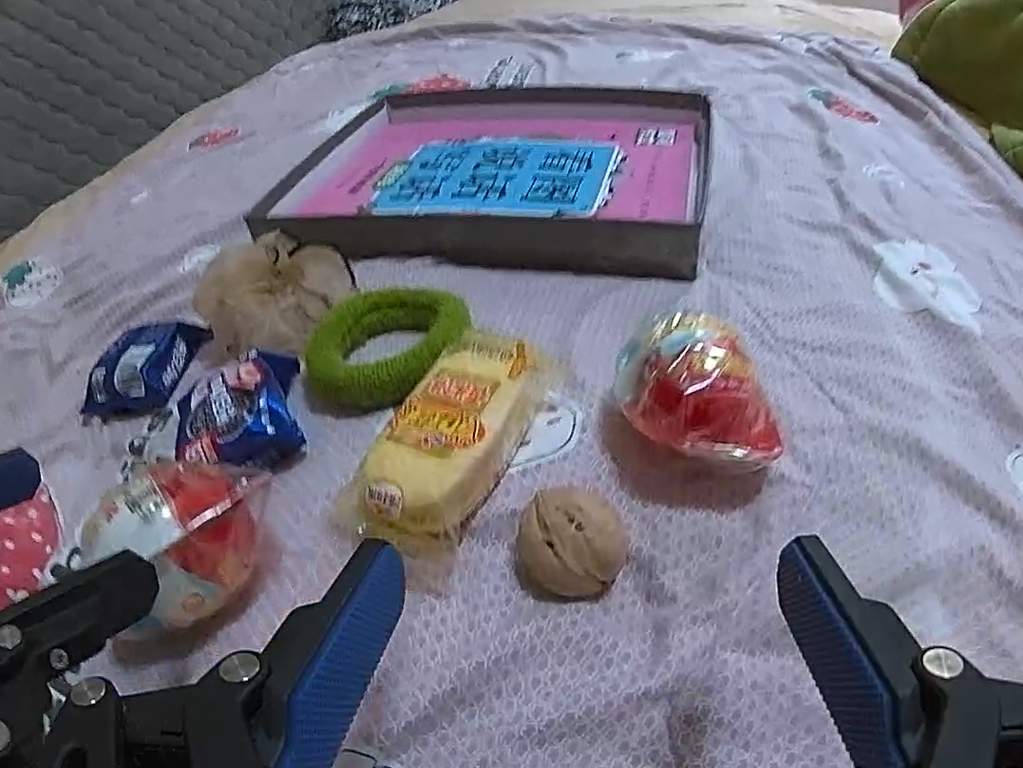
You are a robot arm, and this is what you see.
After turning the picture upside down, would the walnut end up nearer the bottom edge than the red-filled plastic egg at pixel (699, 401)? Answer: No
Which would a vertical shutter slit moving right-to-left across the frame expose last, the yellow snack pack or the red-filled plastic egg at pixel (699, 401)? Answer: The yellow snack pack
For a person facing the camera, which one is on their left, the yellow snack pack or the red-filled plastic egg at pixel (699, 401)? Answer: The red-filled plastic egg
